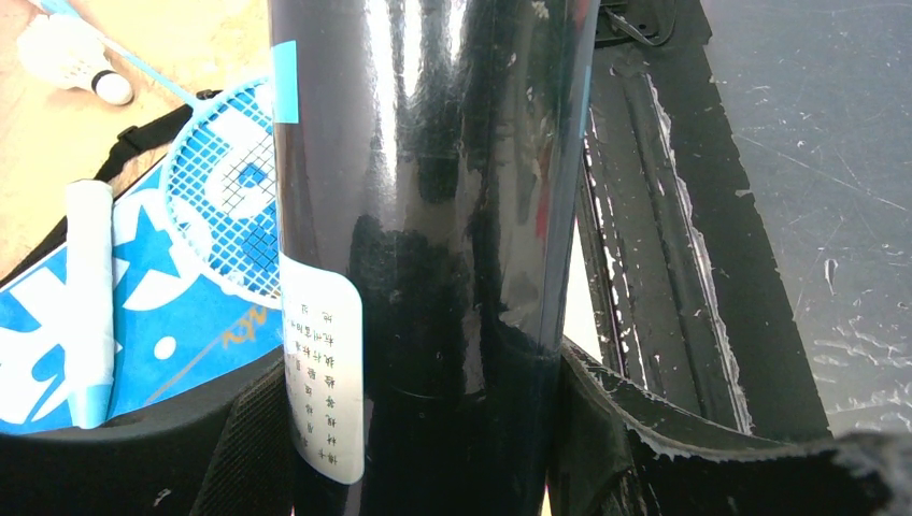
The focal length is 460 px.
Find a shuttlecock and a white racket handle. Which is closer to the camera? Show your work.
Shuttlecock: pixel (61, 51), depth ≈ 40.6 cm
White racket handle: pixel (89, 199), depth ≈ 34.8 cm
Depths: 34.8 < 40.6
Closer: white racket handle
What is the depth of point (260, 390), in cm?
9.7
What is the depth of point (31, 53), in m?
0.402
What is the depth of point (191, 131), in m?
0.387
